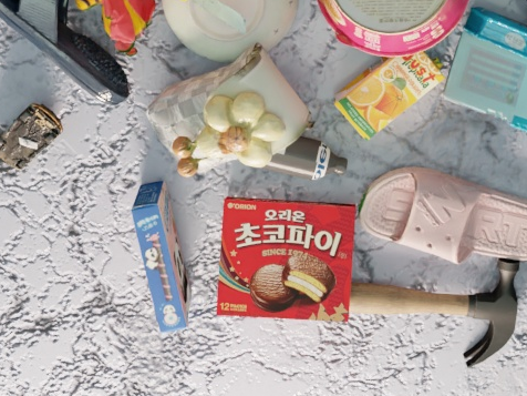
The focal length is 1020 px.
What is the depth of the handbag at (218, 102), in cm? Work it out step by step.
Opposite edges: (169, 150), (294, 89)
True size ~ 15.1 cm
Size in pixels = sqrt((294 - 169)**2 + (150 - 89)**2) = 139 px
Distance from the camera = focal length * true size / size in pixels = 1020 * 15.1 / 139 = 110.8 cm
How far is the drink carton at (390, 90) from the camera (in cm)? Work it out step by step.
Opposite edges: (346, 121), (431, 57)
True size ~ 12.1 cm
Size in pixels = sqrt((431 - 346)**2 + (121 - 57)**2) = 106 px
Distance from the camera = focal length * true size / size in pixels = 1020 * 12.1 / 106 = 116.4 cm
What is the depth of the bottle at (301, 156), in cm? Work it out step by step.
Opposite edges: (273, 155), (344, 173)
True size ~ 8.5 cm
Size in pixels = sqrt((344 - 273)**2 + (173 - 155)**2) = 73 px
Distance from the camera = focal length * true size / size in pixels = 1020 * 8.5 / 73 = 118.8 cm
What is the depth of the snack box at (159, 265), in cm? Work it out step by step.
Opposite edges: (146, 183), (178, 329)
True size ~ 17.2 cm
Size in pixels = sqrt((178 - 146)**2 + (329 - 183)**2) = 149 px
Distance from the camera = focal length * true size / size in pixels = 1020 * 17.2 / 149 = 117.7 cm
